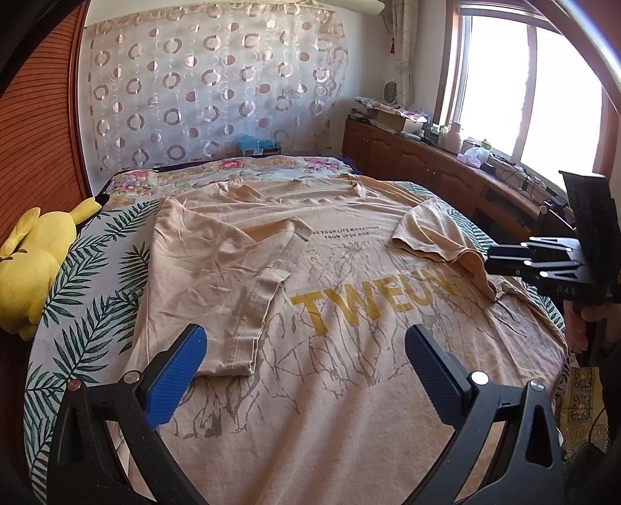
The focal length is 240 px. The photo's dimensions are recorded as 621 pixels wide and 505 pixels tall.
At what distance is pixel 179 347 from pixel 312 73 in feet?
7.121

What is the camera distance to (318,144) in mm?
2001

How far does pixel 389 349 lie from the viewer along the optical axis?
16.6cm

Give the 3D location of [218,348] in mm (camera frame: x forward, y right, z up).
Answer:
(151, -59, -60)

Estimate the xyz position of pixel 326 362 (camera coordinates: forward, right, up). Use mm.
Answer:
(154, 15, -70)

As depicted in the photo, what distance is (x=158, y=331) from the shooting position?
0.480 ft

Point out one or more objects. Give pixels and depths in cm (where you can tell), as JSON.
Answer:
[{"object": "tan T-shirt", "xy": [349, 350], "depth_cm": 16.3}, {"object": "bed", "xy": [89, 311]}, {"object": "yellow plush toy", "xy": [31, 264]}]

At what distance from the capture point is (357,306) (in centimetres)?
19.7

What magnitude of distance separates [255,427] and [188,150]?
201.7cm

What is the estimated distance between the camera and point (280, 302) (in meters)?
0.192

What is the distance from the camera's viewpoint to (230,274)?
198mm

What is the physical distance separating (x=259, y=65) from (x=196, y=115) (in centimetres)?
63.7

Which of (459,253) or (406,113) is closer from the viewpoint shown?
(459,253)

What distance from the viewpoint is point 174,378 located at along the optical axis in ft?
0.240

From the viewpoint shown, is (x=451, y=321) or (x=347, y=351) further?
(x=451, y=321)

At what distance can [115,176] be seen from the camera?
0.948 metres

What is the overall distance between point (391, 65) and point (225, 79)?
4.972 ft

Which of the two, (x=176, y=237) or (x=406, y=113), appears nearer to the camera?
(x=176, y=237)
